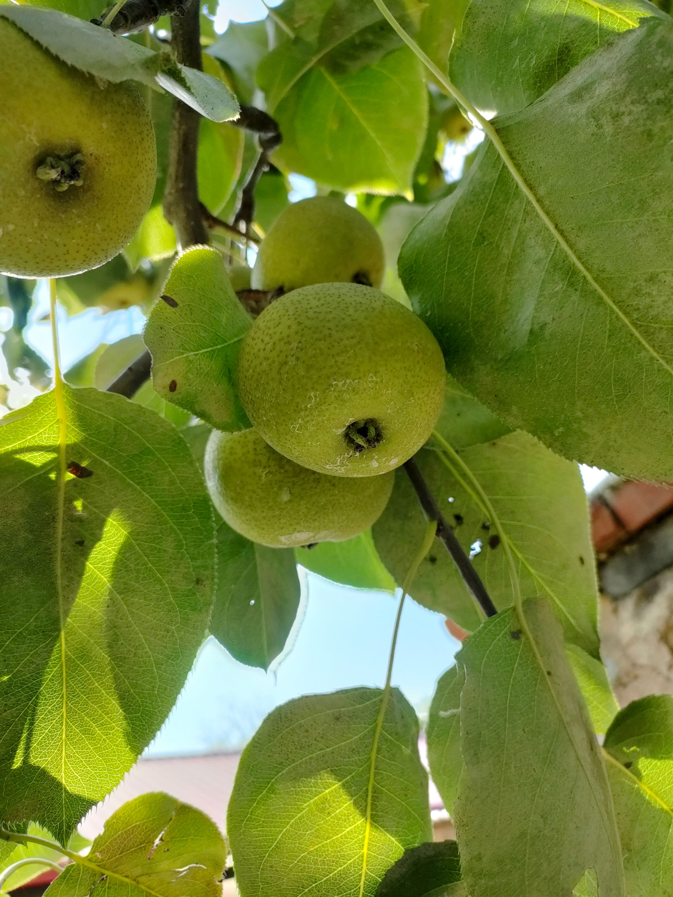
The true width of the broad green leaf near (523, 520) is 0.066 m.
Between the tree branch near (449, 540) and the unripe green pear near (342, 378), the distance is 0.083 m.
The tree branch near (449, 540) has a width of 0.004 m.
